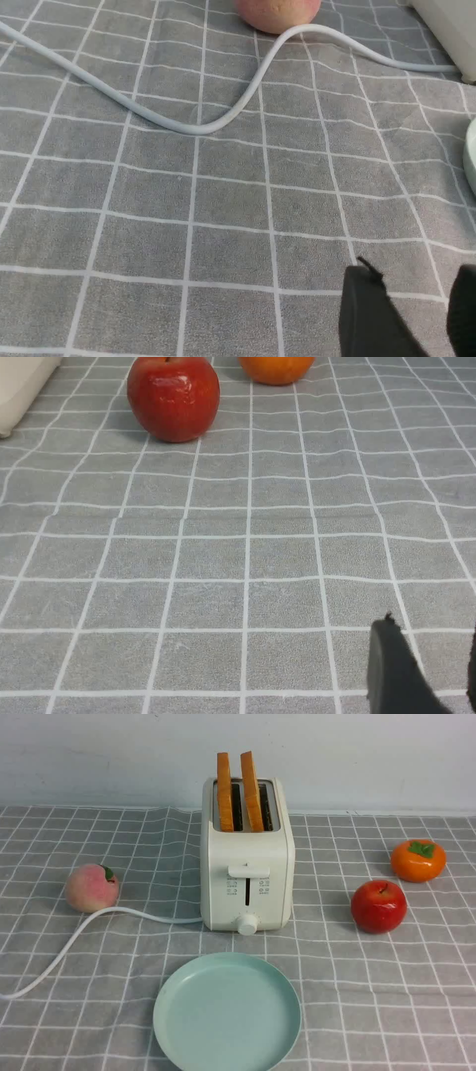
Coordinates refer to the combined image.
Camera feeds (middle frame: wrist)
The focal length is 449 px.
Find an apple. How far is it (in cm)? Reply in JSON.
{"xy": [173, 397], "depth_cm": 38.4}
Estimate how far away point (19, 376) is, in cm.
43.5
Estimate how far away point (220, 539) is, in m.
0.332
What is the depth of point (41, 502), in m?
0.366
